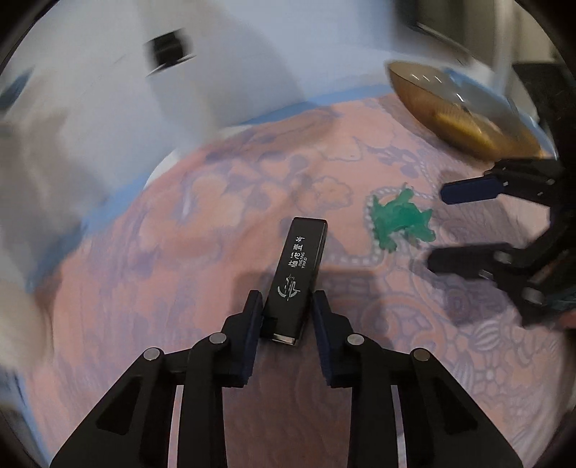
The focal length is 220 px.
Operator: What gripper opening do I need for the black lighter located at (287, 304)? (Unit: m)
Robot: 0.023 meters.
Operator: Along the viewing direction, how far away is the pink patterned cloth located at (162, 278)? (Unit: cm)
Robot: 13.9 centimeters.
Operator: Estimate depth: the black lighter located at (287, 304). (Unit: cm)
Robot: 11.8 centimeters.
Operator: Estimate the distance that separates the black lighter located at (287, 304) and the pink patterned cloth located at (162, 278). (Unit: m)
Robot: 0.091 meters.
